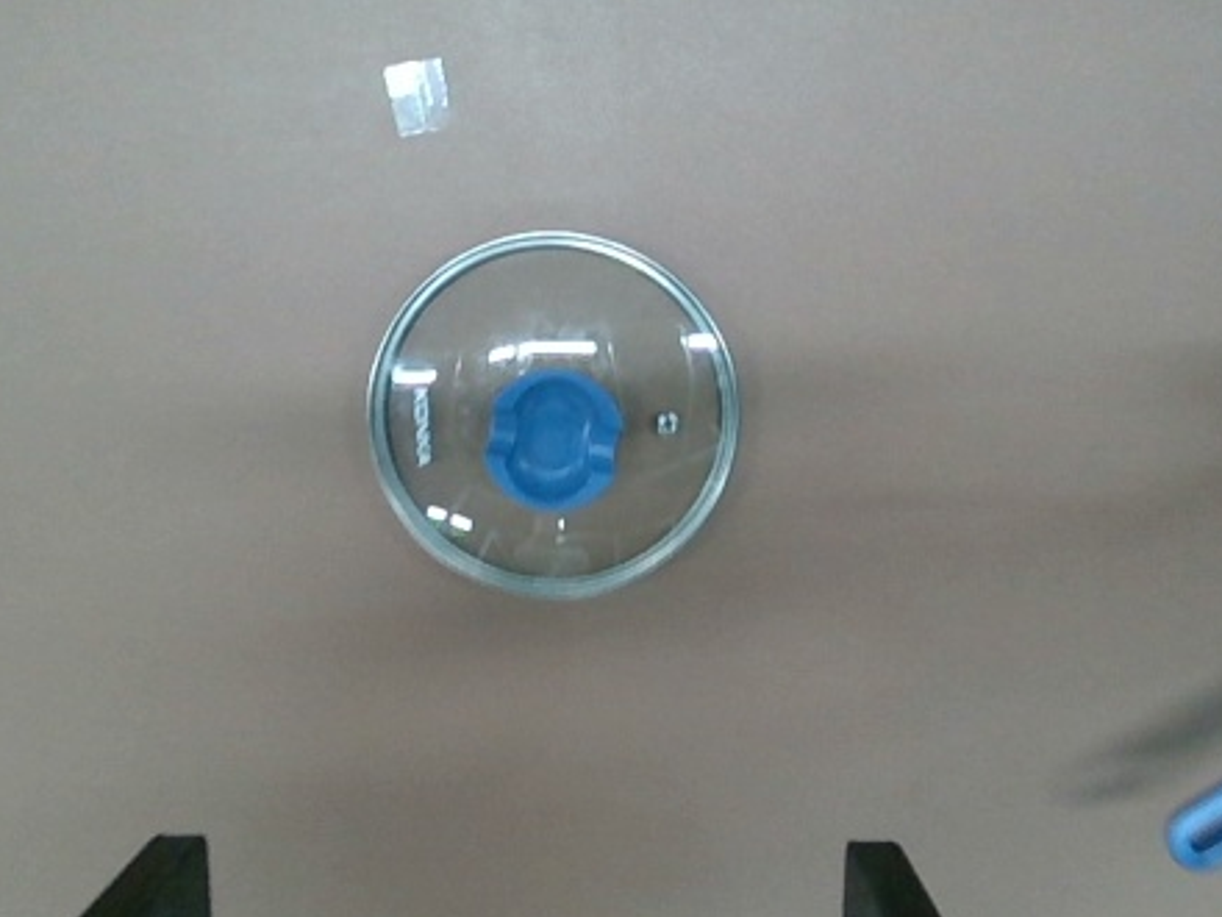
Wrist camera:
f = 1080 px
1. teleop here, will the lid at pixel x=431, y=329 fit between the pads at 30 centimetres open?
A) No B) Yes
B)
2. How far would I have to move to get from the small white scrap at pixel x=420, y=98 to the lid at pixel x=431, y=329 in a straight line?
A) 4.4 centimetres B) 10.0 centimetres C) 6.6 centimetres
B)
